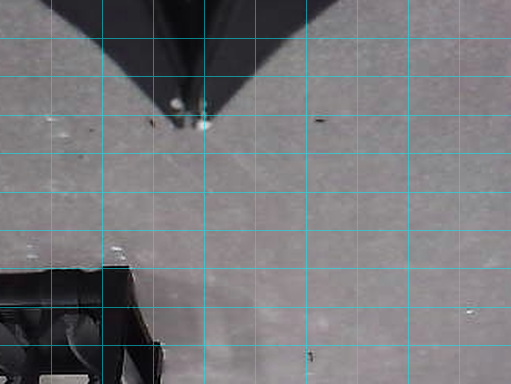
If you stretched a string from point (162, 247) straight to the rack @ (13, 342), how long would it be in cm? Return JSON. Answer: {"estimate_cm": 13.8}
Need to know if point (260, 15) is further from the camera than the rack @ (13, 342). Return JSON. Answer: {"estimate": false}
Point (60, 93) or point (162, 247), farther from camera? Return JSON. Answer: {"estimate": "point (162, 247)"}
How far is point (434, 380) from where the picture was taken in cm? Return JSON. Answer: {"estimate_cm": 53.2}
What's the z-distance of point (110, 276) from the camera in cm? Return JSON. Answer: {"estimate_cm": 40.4}
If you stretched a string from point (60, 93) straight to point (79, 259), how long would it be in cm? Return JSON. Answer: {"estimate_cm": 13.2}
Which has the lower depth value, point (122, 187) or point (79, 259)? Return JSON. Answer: {"estimate": "point (122, 187)"}
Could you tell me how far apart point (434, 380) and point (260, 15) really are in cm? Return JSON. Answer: {"estimate_cm": 48.8}
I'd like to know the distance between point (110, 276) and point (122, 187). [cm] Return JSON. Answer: {"estimate_cm": 7.9}
